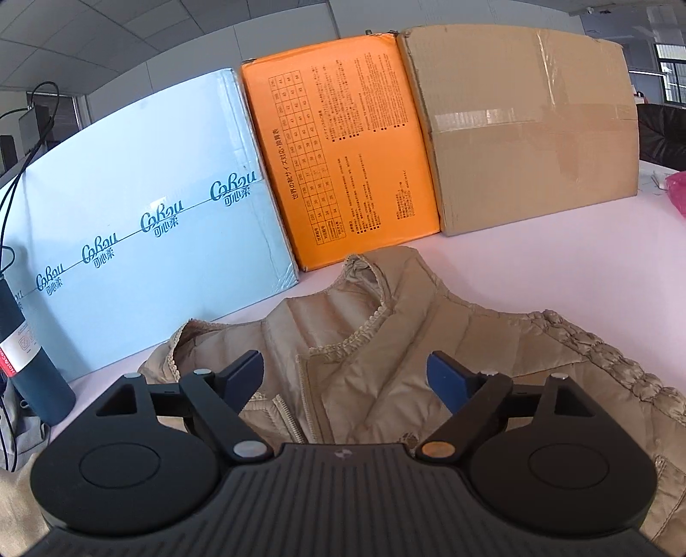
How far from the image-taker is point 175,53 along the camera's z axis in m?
2.735

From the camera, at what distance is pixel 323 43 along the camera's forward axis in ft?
1.050

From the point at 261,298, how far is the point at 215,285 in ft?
0.199

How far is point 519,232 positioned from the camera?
37.6 cm

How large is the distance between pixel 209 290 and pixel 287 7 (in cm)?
395.3

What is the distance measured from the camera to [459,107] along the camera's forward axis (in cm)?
33.3

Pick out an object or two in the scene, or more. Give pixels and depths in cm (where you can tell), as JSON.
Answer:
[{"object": "light blue box", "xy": [142, 223], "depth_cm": 30.1}, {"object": "pink bag", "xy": [678, 189]}, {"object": "pale pink table", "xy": [558, 266], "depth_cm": 28.7}, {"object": "orange box", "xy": [343, 159], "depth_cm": 38.1}, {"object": "dark bottle", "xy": [30, 356]}, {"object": "beige quilted vest", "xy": [369, 364], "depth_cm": 20.8}]

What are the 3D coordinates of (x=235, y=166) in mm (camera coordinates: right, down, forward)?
(-118, -122, 323)

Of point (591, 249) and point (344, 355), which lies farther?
point (591, 249)

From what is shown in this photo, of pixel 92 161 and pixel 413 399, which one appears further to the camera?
pixel 92 161

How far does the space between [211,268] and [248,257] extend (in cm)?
4.7

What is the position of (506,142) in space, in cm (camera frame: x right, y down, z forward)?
(21.1, -17.6, 35.2)

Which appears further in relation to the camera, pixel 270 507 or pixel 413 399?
pixel 413 399

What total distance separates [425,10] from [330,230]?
4200 mm

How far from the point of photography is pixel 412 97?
1.171 ft

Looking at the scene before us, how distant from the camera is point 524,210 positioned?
396 millimetres

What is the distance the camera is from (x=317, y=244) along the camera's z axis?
417 millimetres

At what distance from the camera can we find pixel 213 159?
311 millimetres
